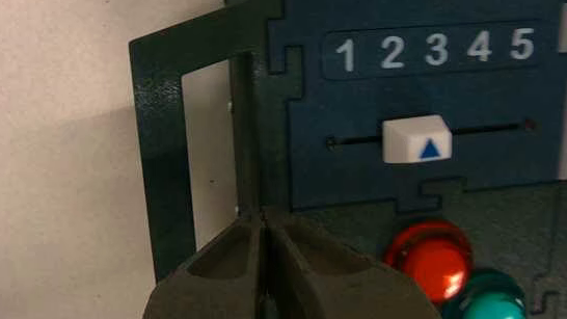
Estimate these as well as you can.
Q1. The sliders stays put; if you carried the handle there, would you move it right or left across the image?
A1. right

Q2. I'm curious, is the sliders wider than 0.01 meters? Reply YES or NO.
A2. YES

